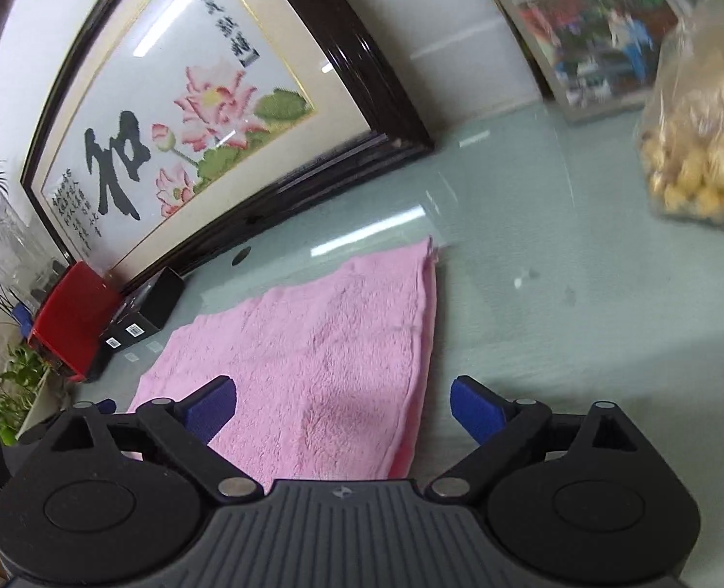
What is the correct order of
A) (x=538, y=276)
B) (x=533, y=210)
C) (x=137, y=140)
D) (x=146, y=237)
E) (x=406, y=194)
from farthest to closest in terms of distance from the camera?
1. (x=146, y=237)
2. (x=137, y=140)
3. (x=406, y=194)
4. (x=533, y=210)
5. (x=538, y=276)

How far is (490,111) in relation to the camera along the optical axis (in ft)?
1.131

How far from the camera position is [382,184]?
1.188 ft

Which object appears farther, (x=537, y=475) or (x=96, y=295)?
(x=96, y=295)

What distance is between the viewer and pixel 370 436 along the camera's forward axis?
16.0 centimetres

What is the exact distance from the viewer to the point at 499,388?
155 millimetres

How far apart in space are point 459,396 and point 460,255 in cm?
12.9

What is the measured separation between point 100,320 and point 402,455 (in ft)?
2.161

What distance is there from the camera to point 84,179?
51.6cm

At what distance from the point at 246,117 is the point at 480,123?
0.869 feet

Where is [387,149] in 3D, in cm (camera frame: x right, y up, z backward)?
(2.7, 14.7, -34.8)

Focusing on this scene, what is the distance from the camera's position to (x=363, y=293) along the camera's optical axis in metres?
0.234

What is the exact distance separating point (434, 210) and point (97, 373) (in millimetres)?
672

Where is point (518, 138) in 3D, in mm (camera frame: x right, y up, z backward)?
(141, 138, -280)

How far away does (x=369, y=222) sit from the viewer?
325mm

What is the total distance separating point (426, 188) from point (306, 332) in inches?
6.62

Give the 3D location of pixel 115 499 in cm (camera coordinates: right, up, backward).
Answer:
(-4.1, -3.5, -4.3)

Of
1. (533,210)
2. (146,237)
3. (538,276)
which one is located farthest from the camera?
(146,237)

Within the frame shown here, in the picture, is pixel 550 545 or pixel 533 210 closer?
pixel 550 545

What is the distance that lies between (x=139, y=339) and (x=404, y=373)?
490 mm

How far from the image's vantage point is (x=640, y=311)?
0.131 metres

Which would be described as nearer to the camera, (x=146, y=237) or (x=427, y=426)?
(x=427, y=426)

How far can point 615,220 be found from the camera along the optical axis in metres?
0.170
